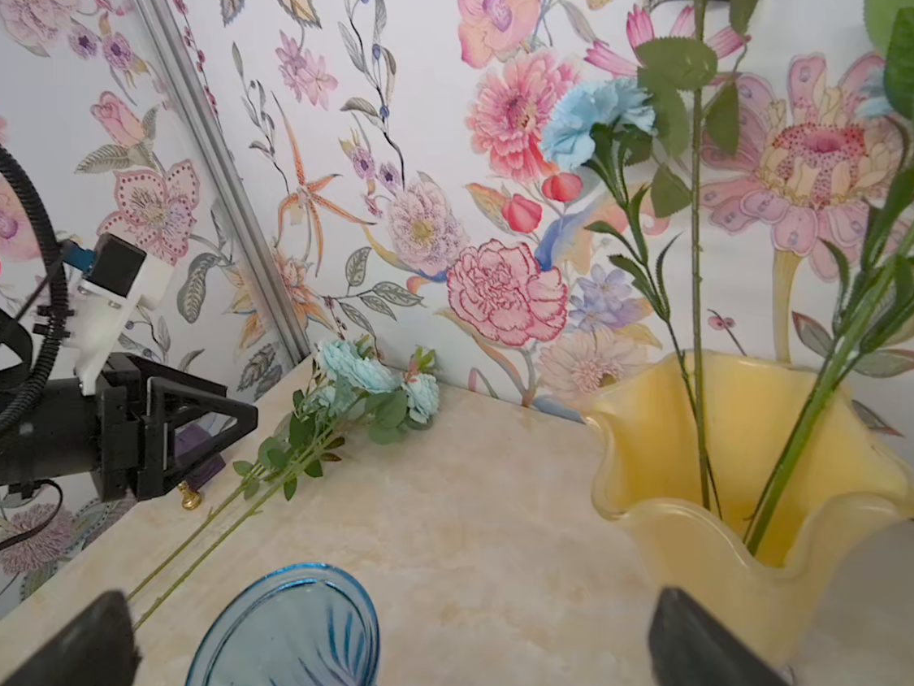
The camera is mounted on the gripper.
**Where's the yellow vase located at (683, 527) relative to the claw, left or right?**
Right.

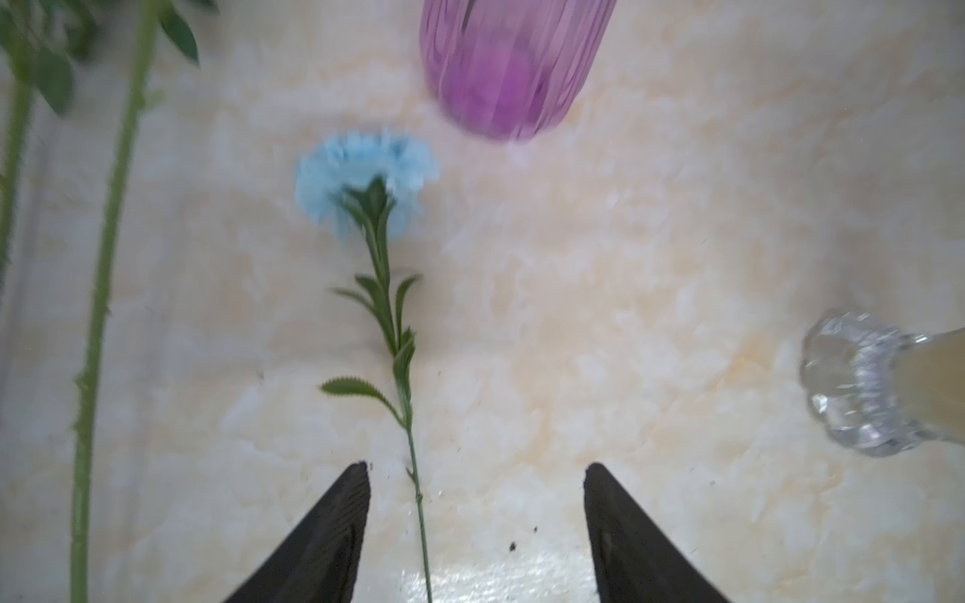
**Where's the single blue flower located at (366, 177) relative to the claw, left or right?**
Left.

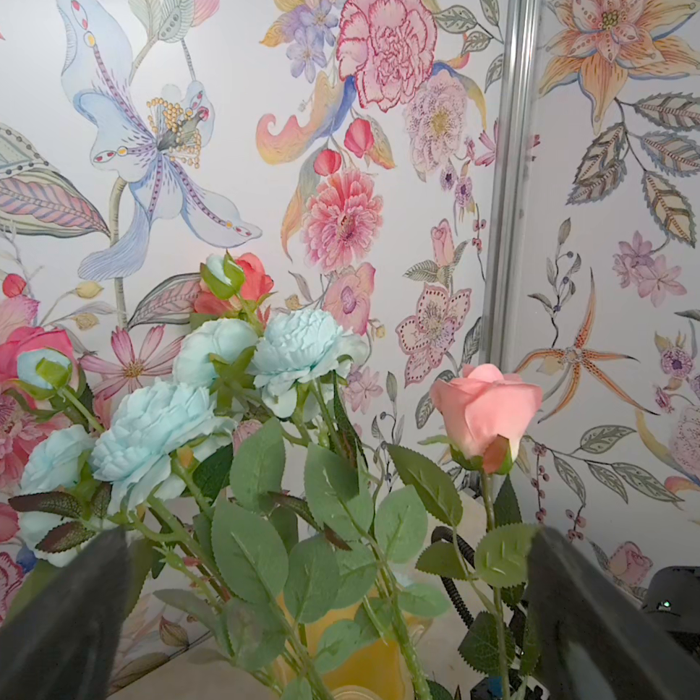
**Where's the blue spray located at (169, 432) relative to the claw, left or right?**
Left.

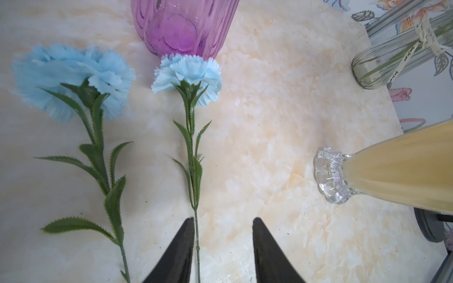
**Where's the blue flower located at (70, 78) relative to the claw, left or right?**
Left.

